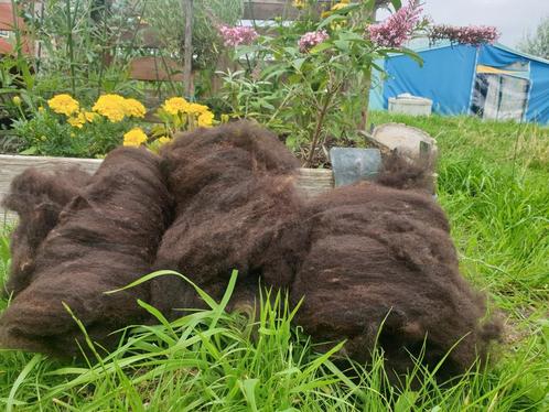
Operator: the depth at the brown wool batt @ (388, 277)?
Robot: about 1.3 m
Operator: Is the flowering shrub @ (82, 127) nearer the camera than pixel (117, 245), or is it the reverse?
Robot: pixel (117, 245)
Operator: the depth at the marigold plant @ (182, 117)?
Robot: about 1.9 m
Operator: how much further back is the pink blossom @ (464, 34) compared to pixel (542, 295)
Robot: about 0.3 m
